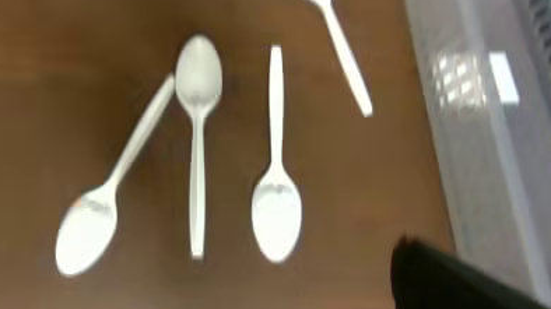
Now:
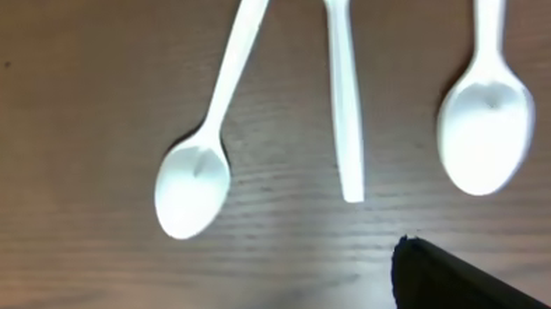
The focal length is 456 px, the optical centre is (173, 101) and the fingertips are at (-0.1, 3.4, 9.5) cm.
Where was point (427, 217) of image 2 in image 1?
[242, 275]
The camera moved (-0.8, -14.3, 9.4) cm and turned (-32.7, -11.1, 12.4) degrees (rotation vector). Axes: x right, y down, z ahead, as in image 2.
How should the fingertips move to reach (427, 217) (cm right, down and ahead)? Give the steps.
In image 1: (242, 275)
Lens distortion: small
Without the rotation = (242, 275) rotated by (32.7, 11.1, -12.4) degrees = (342, -21)
Parallax in y = -21 - 217 = -238 px
Pixels from centre = -21 - 101 = -122 px
Depth = (focal length * move down - pixels from centre * move ahead) / parallax = (456 * (-14.3) - (-122) * 9.4) / (-238) = (-6520.8 - (-1146.8)) / (-238) = -5374 / (-238) = 22.6 cm
Right of the camera = (x - centre x) * depth / focal length = (427 - 173) * 22.6 / 456 = 12.6 cm
Down from the camera = (y - centre y) * depth / focal length = (217 - 101) * 22.6 / 456 = 5.7 cm
From the fingertips = (right, down, depth) - fingertips = (12.6, 5.7, 22.6) - (-0.1, 3.4, 9.5) = (12.7, 2.3, 13.1) cm
Would closing now pinch that exact spot? no
